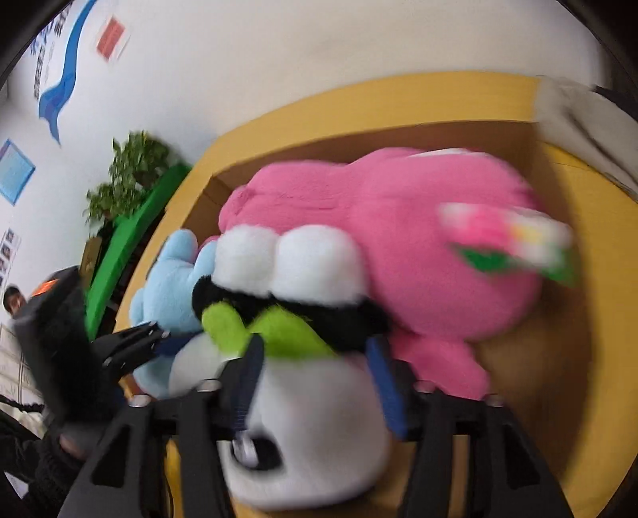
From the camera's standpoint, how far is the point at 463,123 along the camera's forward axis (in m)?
0.177

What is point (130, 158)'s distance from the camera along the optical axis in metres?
0.812

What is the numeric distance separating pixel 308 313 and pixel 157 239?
650 millimetres

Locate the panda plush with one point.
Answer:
[315,430]

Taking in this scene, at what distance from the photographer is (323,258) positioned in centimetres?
13.0

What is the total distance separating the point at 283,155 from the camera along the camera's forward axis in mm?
279

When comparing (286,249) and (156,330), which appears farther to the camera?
(156,330)

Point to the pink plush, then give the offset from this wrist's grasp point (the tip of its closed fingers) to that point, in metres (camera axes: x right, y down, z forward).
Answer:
[398,239], offset (0.041, -0.054, -0.011)

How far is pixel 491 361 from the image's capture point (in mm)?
143

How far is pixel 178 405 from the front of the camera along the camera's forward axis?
66 millimetres

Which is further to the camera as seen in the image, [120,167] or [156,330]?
[120,167]

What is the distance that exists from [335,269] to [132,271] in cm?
120.9

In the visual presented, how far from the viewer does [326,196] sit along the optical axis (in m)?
0.161

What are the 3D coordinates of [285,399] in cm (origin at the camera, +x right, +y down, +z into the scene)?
(-1.5, 6.1, 10.8)

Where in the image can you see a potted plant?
[131, 175]

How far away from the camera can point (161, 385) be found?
0.185 meters

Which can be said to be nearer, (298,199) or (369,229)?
(369,229)

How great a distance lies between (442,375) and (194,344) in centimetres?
17.6

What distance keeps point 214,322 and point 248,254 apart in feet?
0.156

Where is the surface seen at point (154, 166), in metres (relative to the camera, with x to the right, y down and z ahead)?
(-0.773, -0.521, 0.906)
